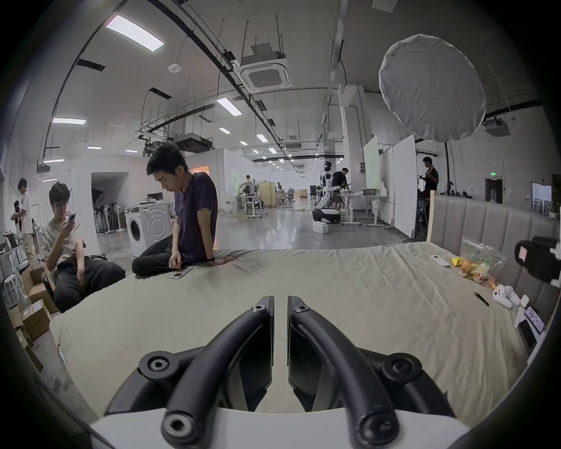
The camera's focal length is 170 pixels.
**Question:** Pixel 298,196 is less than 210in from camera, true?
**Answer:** No.

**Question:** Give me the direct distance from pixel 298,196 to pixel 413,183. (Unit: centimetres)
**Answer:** 487.4cm.

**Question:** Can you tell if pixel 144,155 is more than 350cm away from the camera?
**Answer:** Yes.

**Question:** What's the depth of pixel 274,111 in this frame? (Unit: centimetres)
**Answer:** 606.5cm.

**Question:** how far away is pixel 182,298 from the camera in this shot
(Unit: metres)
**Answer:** 0.544m.

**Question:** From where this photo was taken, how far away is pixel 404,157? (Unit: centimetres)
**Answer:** 228.1cm.

